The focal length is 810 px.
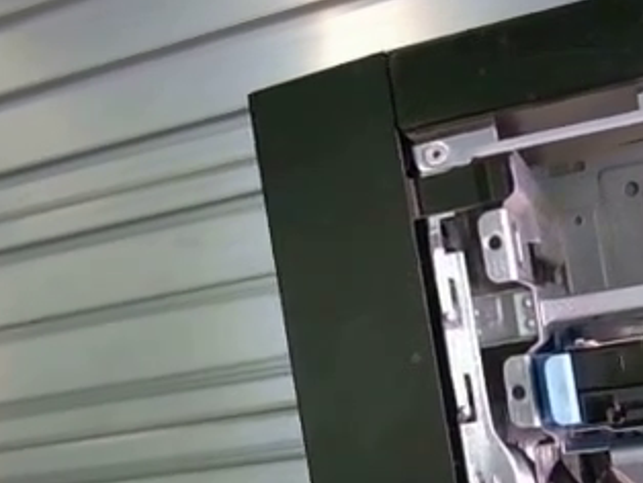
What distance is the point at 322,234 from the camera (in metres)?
0.19

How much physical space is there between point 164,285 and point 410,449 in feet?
0.80

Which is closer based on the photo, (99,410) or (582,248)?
(582,248)

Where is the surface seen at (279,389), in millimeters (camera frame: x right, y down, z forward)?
(-20, 70, 380)

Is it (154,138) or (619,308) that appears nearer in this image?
(619,308)

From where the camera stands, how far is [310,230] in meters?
0.19

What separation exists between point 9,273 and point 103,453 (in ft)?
0.35

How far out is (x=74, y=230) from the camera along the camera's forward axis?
16.74 inches

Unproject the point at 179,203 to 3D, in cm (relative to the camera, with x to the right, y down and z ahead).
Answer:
(-6.8, -1.7, 40.5)

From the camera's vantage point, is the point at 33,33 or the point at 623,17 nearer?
the point at 623,17

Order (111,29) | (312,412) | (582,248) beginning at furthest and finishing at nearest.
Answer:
(111,29)
(582,248)
(312,412)

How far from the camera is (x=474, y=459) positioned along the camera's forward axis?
0.18 metres

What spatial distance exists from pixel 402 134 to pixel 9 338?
0.32 m

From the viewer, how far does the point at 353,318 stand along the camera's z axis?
0.616 feet

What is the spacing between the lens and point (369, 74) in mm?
189

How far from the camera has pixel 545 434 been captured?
0.19 metres

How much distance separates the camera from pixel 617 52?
0.17 meters

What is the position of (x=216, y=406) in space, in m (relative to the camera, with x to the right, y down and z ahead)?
(-0.051, 0.080, 0.391)

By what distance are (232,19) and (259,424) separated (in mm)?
192

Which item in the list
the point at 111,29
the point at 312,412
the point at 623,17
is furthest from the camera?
the point at 111,29

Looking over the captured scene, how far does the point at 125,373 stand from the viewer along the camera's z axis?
41.0 cm

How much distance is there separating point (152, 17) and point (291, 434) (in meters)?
0.21

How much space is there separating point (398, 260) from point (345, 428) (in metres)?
0.04
